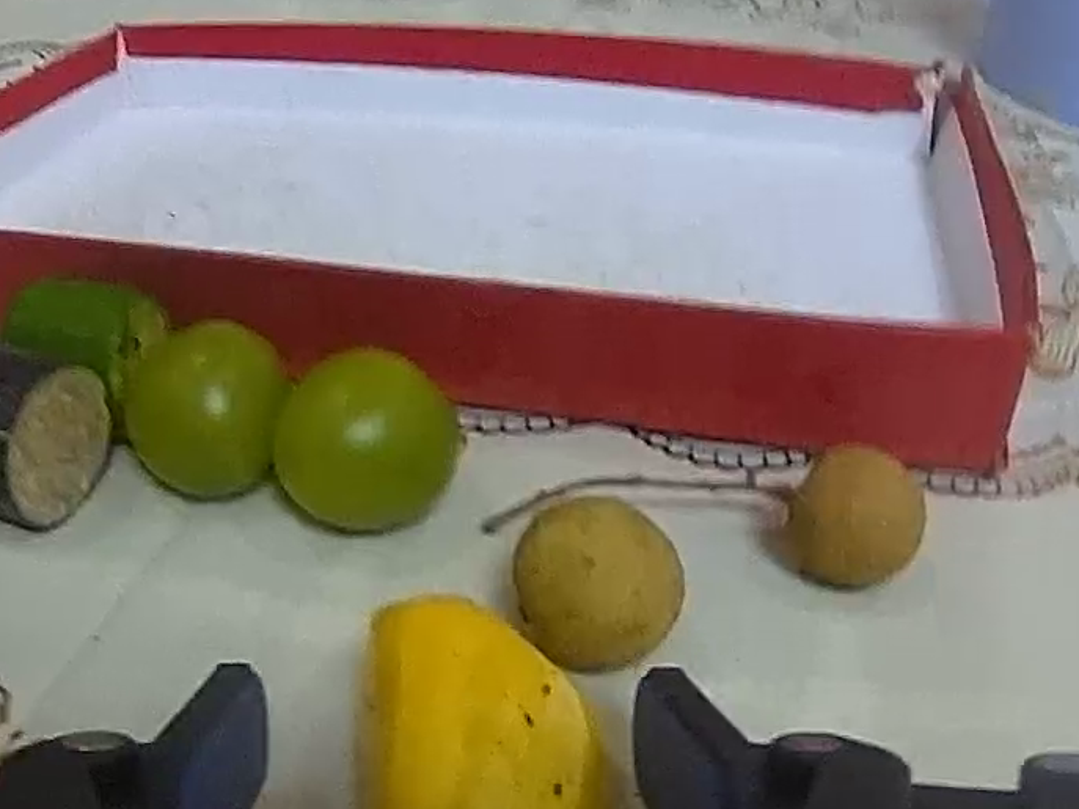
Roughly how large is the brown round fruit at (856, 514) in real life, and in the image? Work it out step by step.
Actual span: about 2.6 cm
Edges: (848, 587), (864, 447)
Span in the image = sqrt((864 - 848)^2 + (587 - 447)^2) = 141 px
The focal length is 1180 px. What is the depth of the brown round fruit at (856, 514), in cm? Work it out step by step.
Distance = focal length * actual span / span in the image = 1180 * 2.6 / 141 = 21.8 cm
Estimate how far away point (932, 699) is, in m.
0.18
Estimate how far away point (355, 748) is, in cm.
16.4
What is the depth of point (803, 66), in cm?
38.3
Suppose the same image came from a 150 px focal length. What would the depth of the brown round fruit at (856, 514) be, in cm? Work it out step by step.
Distance = focal length * actual span / span in the image = 150 * 2.6 / 141 = 2.8 cm
